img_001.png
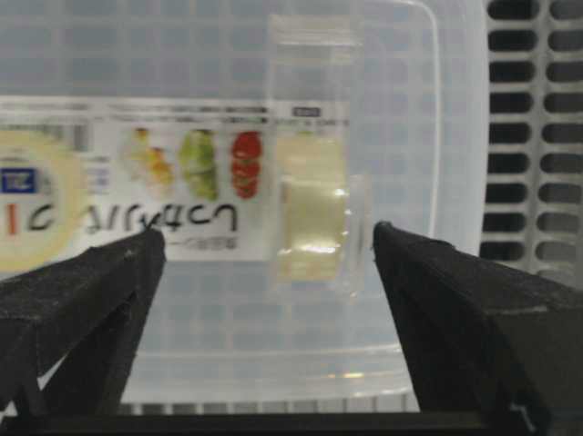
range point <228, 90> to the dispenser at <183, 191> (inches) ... 1.4
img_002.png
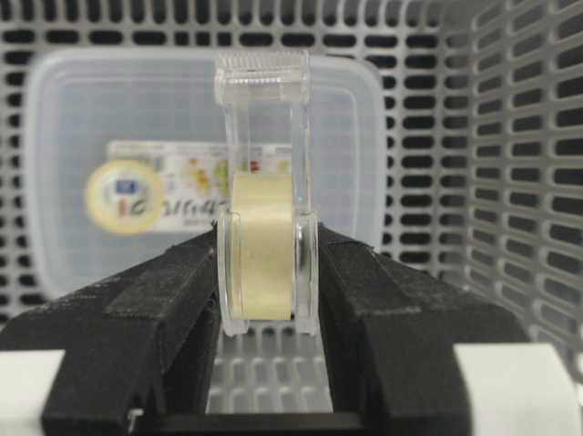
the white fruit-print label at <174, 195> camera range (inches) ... 13.4
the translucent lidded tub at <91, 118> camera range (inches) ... 13.1
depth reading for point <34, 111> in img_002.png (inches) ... 12.8
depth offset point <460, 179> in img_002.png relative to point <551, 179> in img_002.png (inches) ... 3.7
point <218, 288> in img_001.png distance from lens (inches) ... 7.7
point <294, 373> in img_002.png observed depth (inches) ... 16.9
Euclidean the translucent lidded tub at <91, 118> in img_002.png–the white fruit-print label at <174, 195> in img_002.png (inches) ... 2.5
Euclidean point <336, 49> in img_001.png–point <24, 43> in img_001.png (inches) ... 3.9
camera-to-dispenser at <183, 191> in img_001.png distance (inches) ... 7.4
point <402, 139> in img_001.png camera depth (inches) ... 7.7
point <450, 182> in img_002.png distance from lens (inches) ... 17.2
